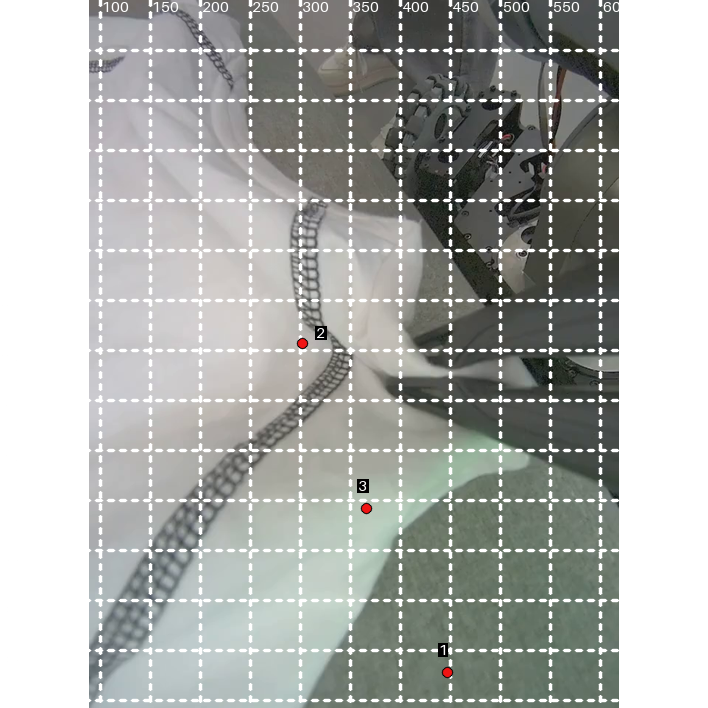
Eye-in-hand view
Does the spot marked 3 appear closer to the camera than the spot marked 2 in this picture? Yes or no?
yes
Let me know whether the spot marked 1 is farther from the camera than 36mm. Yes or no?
yes
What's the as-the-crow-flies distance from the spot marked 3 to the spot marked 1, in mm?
38mm
